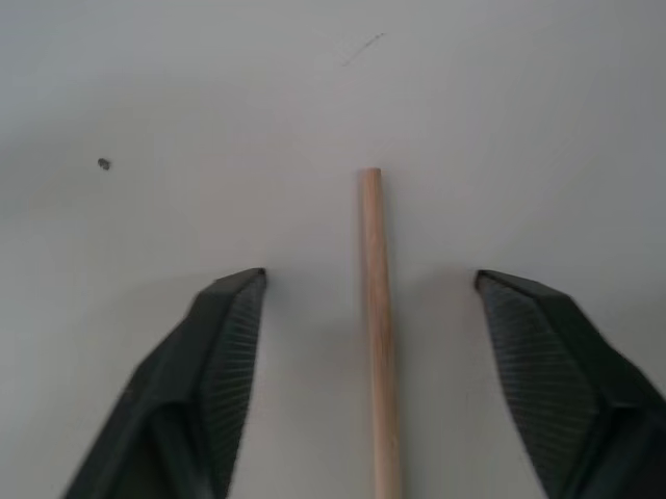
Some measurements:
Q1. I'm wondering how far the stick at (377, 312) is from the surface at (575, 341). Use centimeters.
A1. 4.4 cm or so.

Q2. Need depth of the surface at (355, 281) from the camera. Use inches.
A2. 4.0 in.

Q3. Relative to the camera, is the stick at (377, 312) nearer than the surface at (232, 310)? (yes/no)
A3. No.

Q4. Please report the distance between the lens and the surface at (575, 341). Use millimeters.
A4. Close to 68 mm.

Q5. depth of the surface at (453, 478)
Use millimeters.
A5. About 97 mm.

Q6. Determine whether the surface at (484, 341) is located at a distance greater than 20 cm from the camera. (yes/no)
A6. No.

